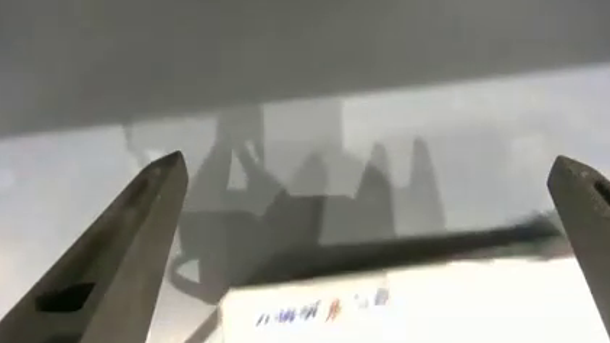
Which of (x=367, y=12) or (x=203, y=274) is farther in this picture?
(x=367, y=12)

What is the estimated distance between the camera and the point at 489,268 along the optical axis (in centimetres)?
23.8

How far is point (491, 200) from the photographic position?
0.822 ft

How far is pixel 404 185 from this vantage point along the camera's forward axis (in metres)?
0.250

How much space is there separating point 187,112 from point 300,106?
0.059 meters

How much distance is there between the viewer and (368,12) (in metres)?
0.284

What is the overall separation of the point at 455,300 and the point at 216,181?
133 mm

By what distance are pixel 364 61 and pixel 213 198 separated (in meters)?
0.115

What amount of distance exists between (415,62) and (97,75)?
6.76 inches

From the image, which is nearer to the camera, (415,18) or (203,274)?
(203,274)

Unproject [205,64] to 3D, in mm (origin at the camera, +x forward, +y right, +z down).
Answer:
(262, -53, -57)

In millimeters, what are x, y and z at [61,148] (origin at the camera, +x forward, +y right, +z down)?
(238, -117, -11)

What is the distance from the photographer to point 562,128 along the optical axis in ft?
0.882

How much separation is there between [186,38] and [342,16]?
0.293 feet

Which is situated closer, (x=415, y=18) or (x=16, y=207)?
(x=16, y=207)

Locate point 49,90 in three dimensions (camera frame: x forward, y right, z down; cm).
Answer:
(24.8, -12.7, -4.0)

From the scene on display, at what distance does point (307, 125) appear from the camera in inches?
10.07

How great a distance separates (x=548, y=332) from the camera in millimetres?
229

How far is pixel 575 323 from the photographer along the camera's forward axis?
0.758 feet

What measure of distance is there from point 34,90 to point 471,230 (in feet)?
0.767

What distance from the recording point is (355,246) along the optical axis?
0.241 metres
